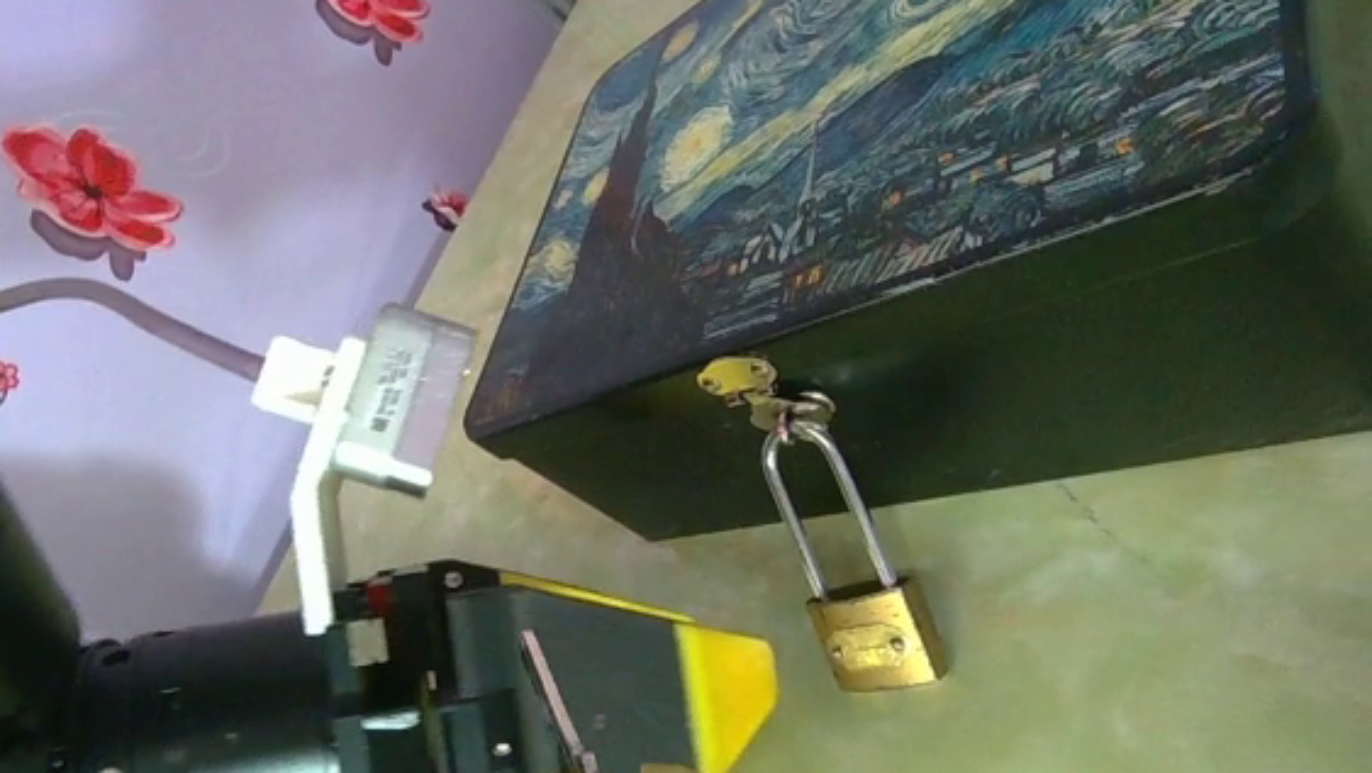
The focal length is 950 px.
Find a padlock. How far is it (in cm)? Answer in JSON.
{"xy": [876, 627], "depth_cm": 23.9}
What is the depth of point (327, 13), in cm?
75.4
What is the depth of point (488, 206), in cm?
69.6
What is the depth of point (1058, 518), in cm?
23.8
